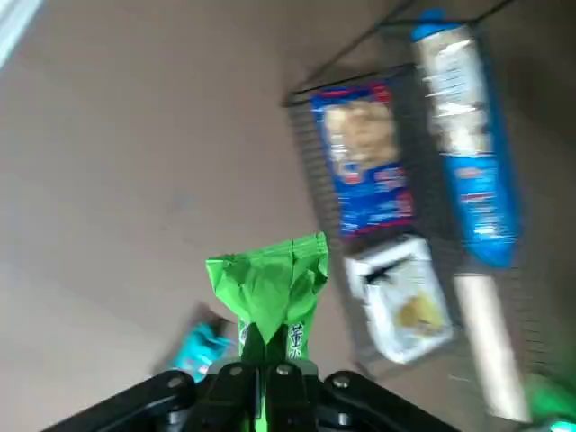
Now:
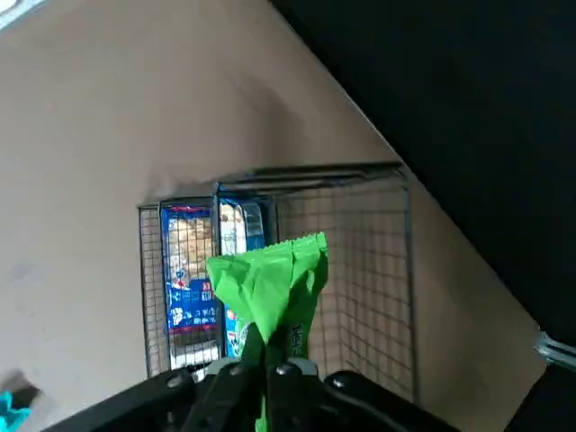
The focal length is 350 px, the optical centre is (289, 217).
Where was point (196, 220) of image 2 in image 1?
[353, 104]
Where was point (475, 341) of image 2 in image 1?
out of view
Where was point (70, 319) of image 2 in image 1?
[237, 244]
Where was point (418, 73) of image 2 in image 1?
out of view
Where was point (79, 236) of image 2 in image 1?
[225, 151]
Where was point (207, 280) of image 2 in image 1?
[380, 169]
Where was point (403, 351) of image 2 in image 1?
out of view
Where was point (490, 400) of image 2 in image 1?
out of view
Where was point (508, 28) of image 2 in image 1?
out of view
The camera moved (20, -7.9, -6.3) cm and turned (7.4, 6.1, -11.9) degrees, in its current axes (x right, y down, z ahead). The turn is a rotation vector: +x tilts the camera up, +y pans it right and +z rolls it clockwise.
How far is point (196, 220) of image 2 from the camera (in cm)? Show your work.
Same point in image 1: (353, 104)
Lens distortion: small
Corrected for the turn = (353, 104) rotated by (-7.4, -6.1, 11.9) degrees = (330, 164)
Shift in x = 330 - 196 = 134 px
Pixels from centre = 330 - 289 = 41 px
Depth = (focal length * move right - pixels from centre * move ahead) / shift = (350 * 20 - 41 * (-6.3)) / 134 = (7000 - (-258.3)) / 134 = 7258.3 / 134 = 54.2 cm
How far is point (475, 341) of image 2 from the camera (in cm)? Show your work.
Same point in image 1: out of view, so can't triangulate
Estimated depth: about 75.0 cm
